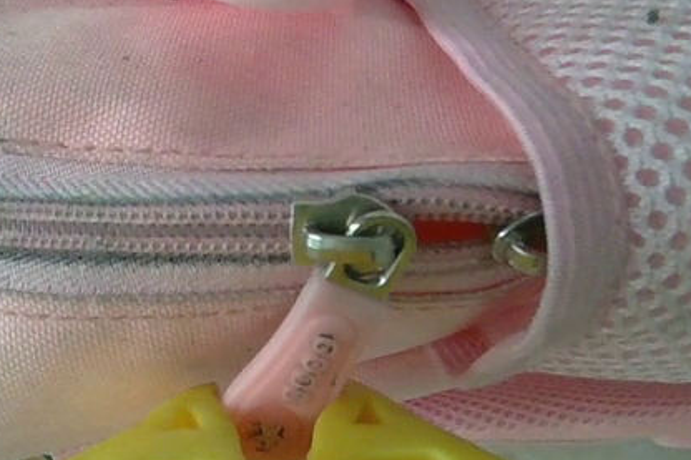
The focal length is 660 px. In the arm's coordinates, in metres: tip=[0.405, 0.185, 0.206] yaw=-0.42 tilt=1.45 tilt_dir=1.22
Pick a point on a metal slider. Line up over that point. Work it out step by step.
Metal slider: at (354, 243)
Spot straight below the gripper: (260, 426)
Gap right in the picture ≈ 0.025 m
Gap up in the picture ≈ 0.006 m
Picture right, in the arm's axes = (cos(yaw), sin(yaw)) = (cos(-0.42), sin(-0.42)) = (0.913, -0.408)
Picture up, in the arm's axes = (-sin(yaw), cos(yaw)) = (0.408, 0.913)
Move = gap right * picture right + gap up * picture up = 0.025 * (0.913, -0.408) + 0.006 * (0.408, 0.913) = (0.025, -0.005) m
New position = tip + move = (0.405, 0.185) + (0.025, -0.005) = (0.430, 0.180) m
Distance to move = sqrt(0.025^2 + (-0.005)^2) = 0.025 m
Lined up to begin with (within 0.02 m)? 0.025 >= 0.02, so no
